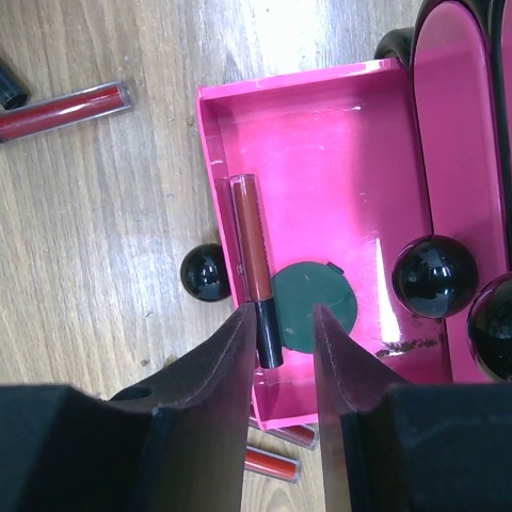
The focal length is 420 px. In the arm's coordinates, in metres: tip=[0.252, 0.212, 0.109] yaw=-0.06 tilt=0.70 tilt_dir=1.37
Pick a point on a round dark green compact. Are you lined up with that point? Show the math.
Round dark green compact: pixel (305, 285)
Spot straight below the gripper: (272, 270)
Offset right in the picture ≈ 0.019 m
Offset up in the picture ≈ -0.009 m
Picture right, in the arm's axes = (cos(yaw), sin(yaw)) = (cos(-0.06), sin(-0.06)) = (0.998, -0.060)
Picture up, in the arm's axes = (-sin(yaw), cos(yaw)) = (0.060, 0.998)
Move = offset right × picture right + offset up × picture up = 0.019 × (0.998, -0.060) + (-0.009) × (0.060, 0.998) = (0.018, -0.010) m
Goal = tip + move = (0.252, 0.212) + (0.018, -0.010) = (0.270, 0.202) m
Distance to move = √(0.018² + (-0.010)²) = 0.021 m
Lined up (within 0.02 m)? 0.021 ≥ 0.02, so no
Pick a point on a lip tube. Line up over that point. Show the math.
Lip tube: pixel (109, 98)
Spot straight below the gripper: (272, 270)
Offset right in the picture ≈ -0.079 m
Offset up in the picture ≈ 0.088 m
Picture right, in the arm's axes = (cos(yaw), sin(yaw)) = (cos(-0.06), sin(-0.06)) = (0.998, -0.060)
Picture up, in the arm's axes = (-sin(yaw), cos(yaw)) = (0.060, 0.998)
Move = offset right × picture right + offset up × picture up = -0.079 × (0.998, -0.060) + 0.088 × (0.060, 0.998) = (-0.074, 0.093) m
Goal = tip + move = (0.252, 0.212) + (-0.074, 0.093) = (0.178, 0.305) m
Distance to move = √((-0.074)² + 0.093²) = 0.119 m
Lined up before moving (within 0.02 m)? 0.119 ≥ 0.02, so no
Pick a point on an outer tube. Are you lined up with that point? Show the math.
Outer tube: pixel (262, 463)
Spot straight below the gripper: (272, 270)
Offset right in the picture ≈ -0.008 m
Offset up in the picture ≈ -0.123 m
Picture right, in the arm's axes = (cos(yaw), sin(yaw)) = (cos(-0.06), sin(-0.06)) = (0.998, -0.060)
Picture up, in the arm's axes = (-sin(yaw), cos(yaw)) = (0.060, 0.998)
Move = offset right × picture right + offset up × picture up = -0.008 × (0.998, -0.060) + (-0.123) × (0.060, 0.998) = (-0.015, -0.122) m
Goal = tip + move = (0.252, 0.212) + (-0.015, -0.122) = (0.237, 0.090) m
Distance to move = √((-0.015)² + (-0.122)²) = 0.123 m
Lined up (within 0.02 m)? 0.123 ≥ 0.02, so no
